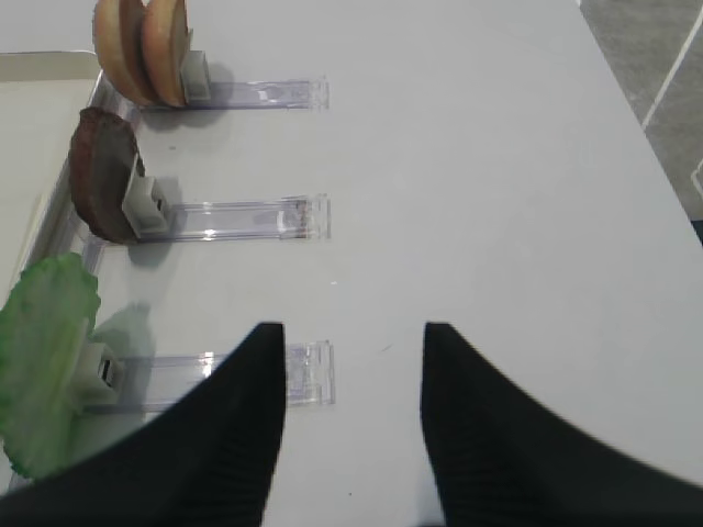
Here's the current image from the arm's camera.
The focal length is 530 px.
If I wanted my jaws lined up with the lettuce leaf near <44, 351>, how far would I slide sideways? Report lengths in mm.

151 mm left

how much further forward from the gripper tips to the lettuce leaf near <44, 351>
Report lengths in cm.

12.5 cm

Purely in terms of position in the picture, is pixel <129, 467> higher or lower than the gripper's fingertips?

Lower

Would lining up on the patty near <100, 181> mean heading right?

No

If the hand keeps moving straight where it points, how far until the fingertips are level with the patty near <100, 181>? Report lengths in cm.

22.1 cm

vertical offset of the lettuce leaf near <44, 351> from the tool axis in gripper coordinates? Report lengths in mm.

78 mm down

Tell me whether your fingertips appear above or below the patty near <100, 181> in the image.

Below

